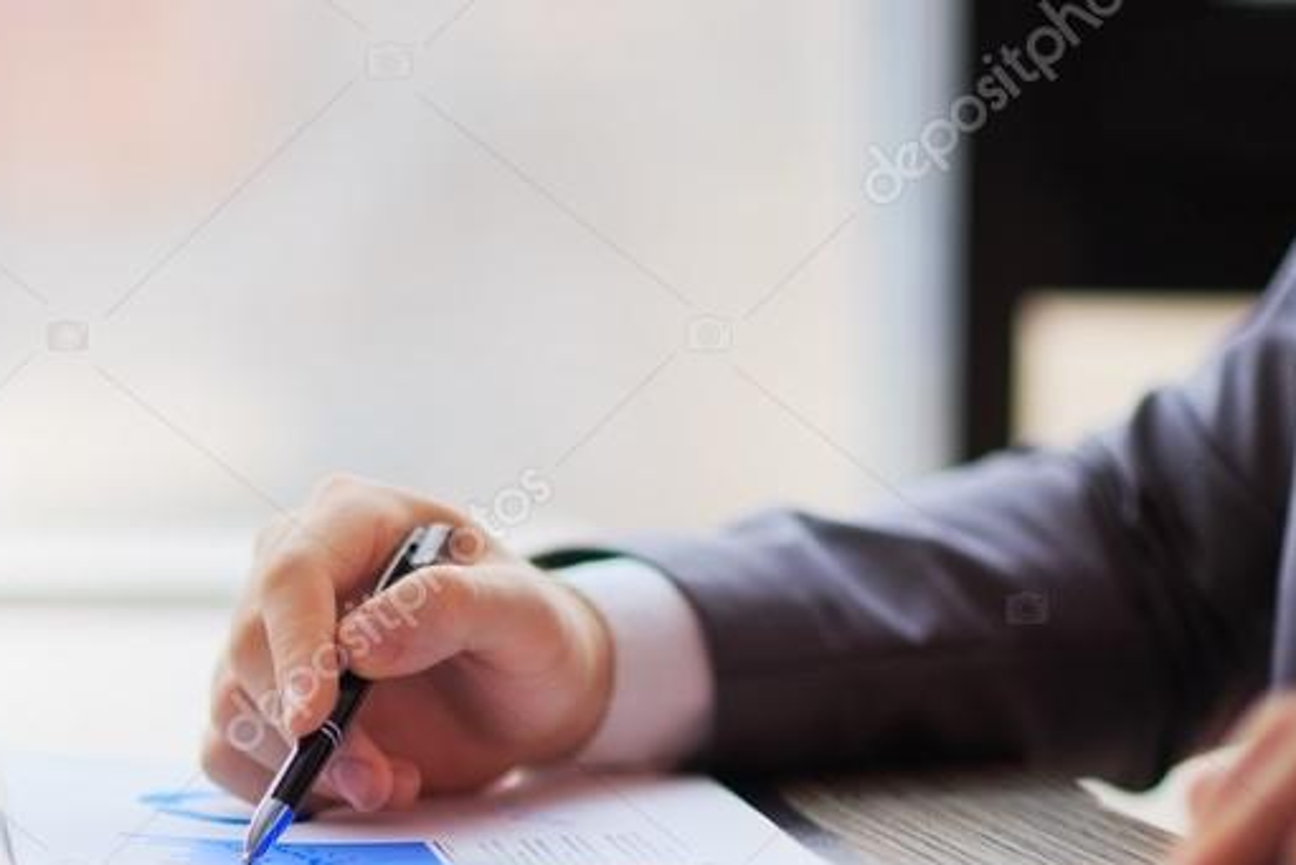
I want to know how far the paper with bar chart at (358,863) is from the camera. ~104.4 centimeters
Depth estimate for the black ballpoint pen at (341,716), please. ~107.9 centimeters
